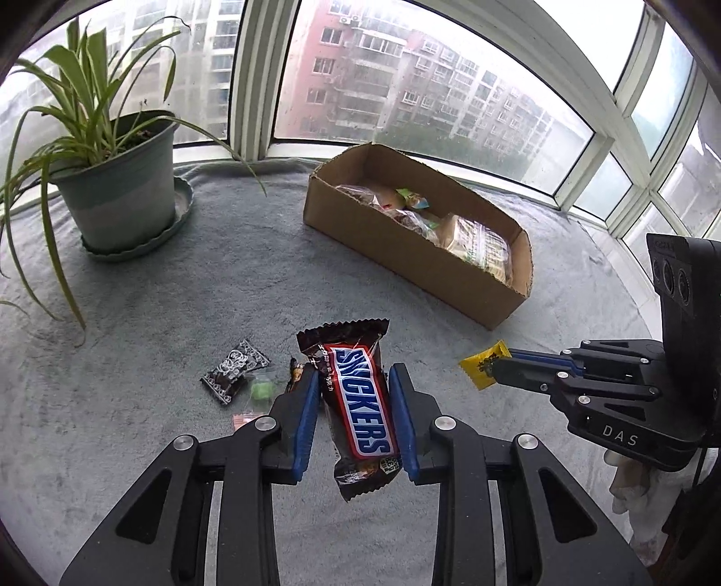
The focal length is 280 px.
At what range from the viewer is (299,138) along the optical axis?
0.383 meters

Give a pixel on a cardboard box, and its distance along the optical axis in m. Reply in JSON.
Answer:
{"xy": [406, 253], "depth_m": 0.262}

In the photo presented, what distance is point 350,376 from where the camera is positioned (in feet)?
0.340

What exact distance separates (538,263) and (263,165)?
473 mm

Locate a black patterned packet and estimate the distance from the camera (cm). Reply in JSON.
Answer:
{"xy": [235, 372], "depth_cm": 17.8}

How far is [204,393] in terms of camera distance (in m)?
0.170

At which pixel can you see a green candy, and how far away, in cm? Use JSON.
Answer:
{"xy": [262, 389], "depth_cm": 17.6}

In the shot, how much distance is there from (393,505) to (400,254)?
220mm

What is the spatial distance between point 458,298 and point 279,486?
0.764 ft

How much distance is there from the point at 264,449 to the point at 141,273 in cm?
23.7

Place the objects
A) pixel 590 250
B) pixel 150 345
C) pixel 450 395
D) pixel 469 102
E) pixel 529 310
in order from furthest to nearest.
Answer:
pixel 590 250 → pixel 469 102 → pixel 529 310 → pixel 450 395 → pixel 150 345

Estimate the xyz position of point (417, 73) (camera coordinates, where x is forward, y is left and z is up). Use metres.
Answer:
(0.330, -0.101, 0.367)

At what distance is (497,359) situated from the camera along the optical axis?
0.159 metres

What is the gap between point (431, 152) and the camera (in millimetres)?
476

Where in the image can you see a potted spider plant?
(117, 189)

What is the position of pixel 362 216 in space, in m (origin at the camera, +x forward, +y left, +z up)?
(0.253, -0.007, 0.079)

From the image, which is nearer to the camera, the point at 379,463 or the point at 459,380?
the point at 379,463

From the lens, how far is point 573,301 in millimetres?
380

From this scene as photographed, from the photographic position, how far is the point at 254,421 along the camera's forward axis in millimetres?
75

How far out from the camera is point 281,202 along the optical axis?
31.6 cm
